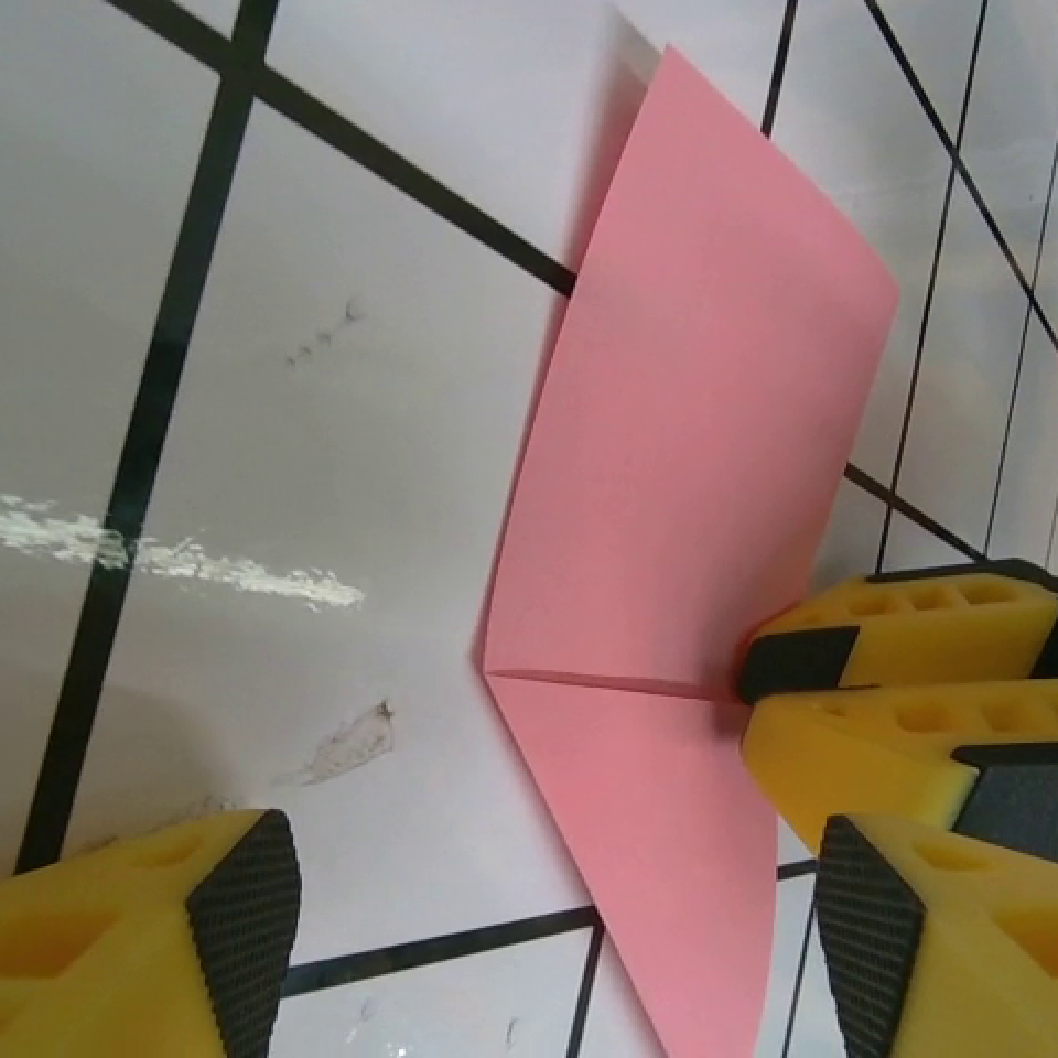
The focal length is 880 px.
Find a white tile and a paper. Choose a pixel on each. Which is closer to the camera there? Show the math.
White tile: pixel (16, 175), depth ≈ 7.6 cm
Paper: pixel (728, 318), depth ≈ 16.0 cm
Depths: 7.6 < 16.0
Closer to the camera: white tile
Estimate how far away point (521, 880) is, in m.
0.14
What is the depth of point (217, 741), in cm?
9.7
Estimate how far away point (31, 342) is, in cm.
7.8
